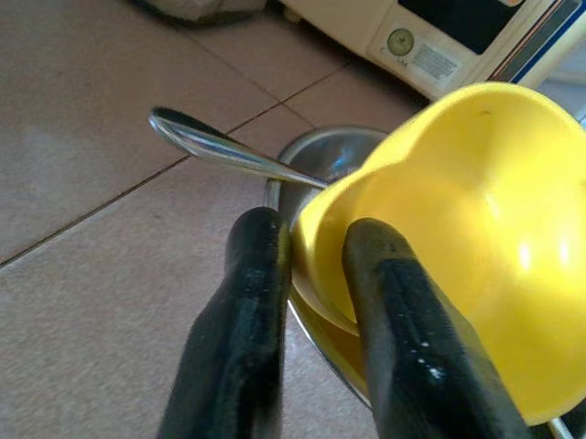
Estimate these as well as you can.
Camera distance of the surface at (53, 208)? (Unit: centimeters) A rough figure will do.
14 centimeters
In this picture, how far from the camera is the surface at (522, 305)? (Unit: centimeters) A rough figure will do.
14 centimeters
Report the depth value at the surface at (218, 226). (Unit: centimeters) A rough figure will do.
16 centimeters
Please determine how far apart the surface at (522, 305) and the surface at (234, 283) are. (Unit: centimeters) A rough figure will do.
13 centimeters
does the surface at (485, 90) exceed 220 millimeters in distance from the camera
No
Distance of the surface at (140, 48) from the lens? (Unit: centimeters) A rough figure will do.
22 centimeters
